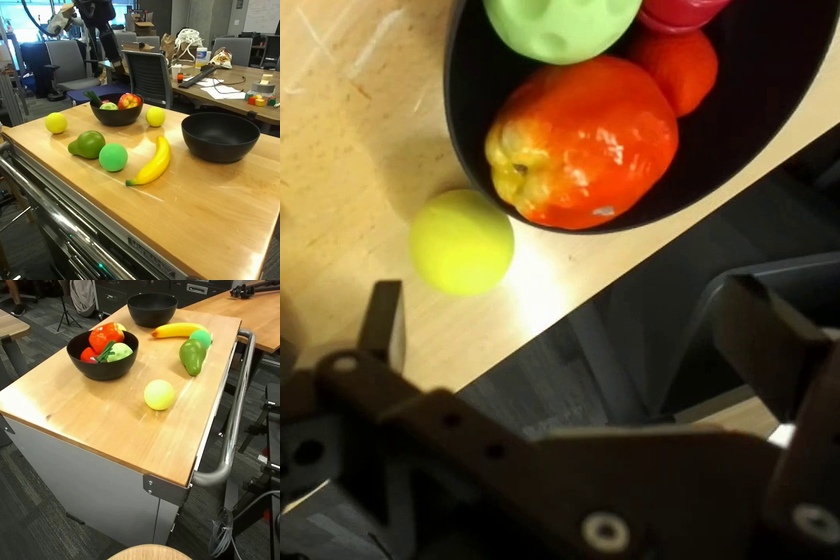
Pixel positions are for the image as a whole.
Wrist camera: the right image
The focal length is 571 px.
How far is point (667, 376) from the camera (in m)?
1.373
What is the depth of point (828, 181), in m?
1.522
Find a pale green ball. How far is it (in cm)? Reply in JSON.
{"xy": [562, 27], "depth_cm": 22.1}
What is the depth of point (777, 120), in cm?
27.3
